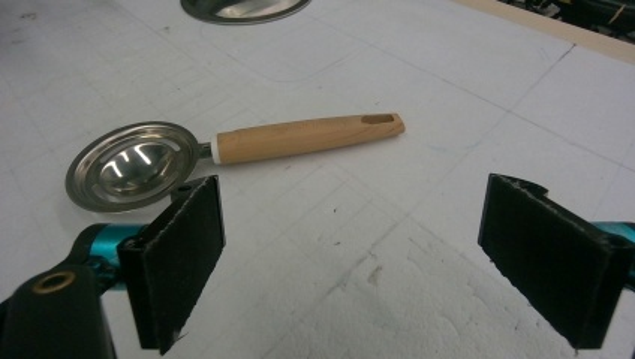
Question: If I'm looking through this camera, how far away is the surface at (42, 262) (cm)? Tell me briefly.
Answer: Seen from the camera, the surface at (42, 262) lies at a depth of 16.6 centimeters.

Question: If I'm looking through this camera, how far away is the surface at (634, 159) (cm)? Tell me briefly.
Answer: Seen from the camera, the surface at (634, 159) lies at a depth of 20.1 centimeters.

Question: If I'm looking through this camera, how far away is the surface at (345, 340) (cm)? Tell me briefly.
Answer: Seen from the camera, the surface at (345, 340) lies at a depth of 14.0 centimeters.

